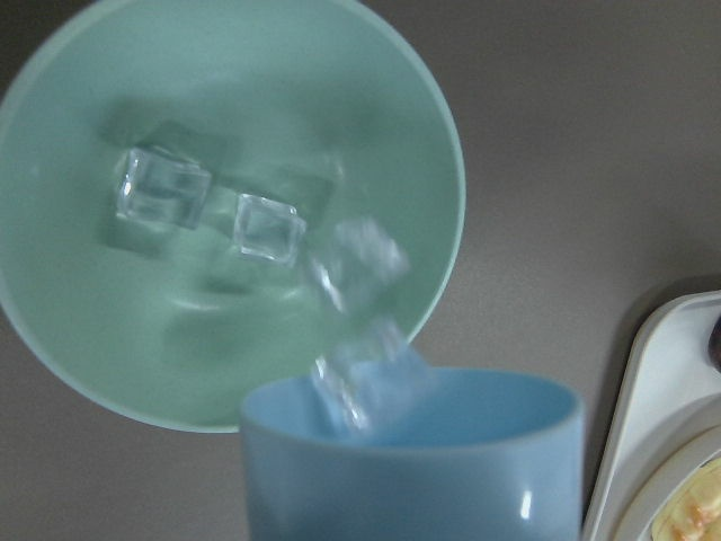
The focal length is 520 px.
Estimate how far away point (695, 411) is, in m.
0.34
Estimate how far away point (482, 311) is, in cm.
25.5
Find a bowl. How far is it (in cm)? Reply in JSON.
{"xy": [304, 102], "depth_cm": 19.4}
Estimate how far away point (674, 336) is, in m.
0.31
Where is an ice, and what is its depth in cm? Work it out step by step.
Location: (163, 188)
Edge pixels: (155, 219), (173, 156)
Apparent size = √((173 − 155)² + (219 − 156)²) = 66 px
True size ≈ 2.4 cm
Depth = focal length × true size ÷ apparent size = 520 × 2.4 ÷ 66 = 18.9 cm
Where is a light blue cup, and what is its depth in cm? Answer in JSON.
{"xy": [481, 467], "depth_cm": 14.0}
